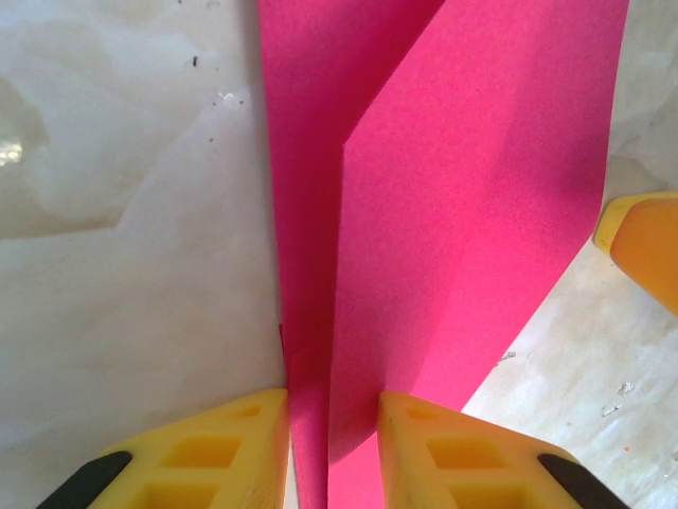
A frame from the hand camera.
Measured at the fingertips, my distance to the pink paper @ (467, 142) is 2.6 in.
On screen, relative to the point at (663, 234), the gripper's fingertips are lower.
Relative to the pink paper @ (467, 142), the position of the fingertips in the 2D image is lower.
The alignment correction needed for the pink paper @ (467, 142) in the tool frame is 1.2 in to the right and 2.1 in up.
